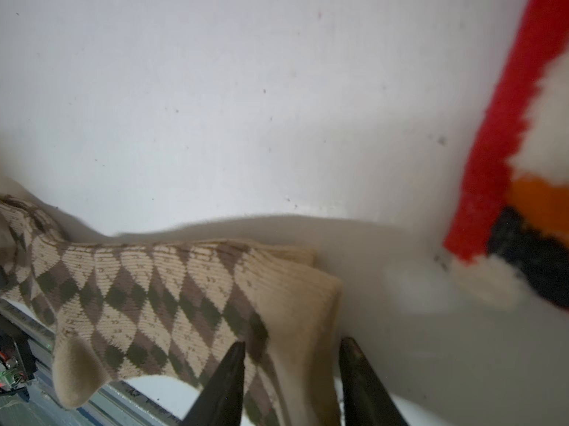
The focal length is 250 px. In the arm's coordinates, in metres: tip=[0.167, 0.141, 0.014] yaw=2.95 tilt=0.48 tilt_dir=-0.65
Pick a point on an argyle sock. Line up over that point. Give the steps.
Argyle sock: at (149, 308)
Spot straight below the gripper: (285, 358)
Error right in the image ≈ -0.084 m
Error up in the image ≈ -0.006 m, after correcting for the viewing angle (in raw pixels, the point is above the landing spot)
Image right, in the arm's axes = (cos(yaw), sin(yaw)) = (cos(2.95), sin(2.95)) = (-0.982, 0.190)
Image up, in the arm's axes = (-sin(yaw), cos(yaw)) = (-0.190, -0.982)
Move = error right × image right + error up × image up = -0.084 × (-0.982, 0.190) + (-0.006) × (-0.190, -0.982) = (0.084, -0.010) m
Target = tip + move = (0.167, 0.141) + (0.084, -0.010) = (0.251, 0.131) m
Distance to move = √(0.084² + (-0.010)²) = 0.085 m
Lined up to begin with (within 0.02 m)? 0.085 ≥ 0.02, so no
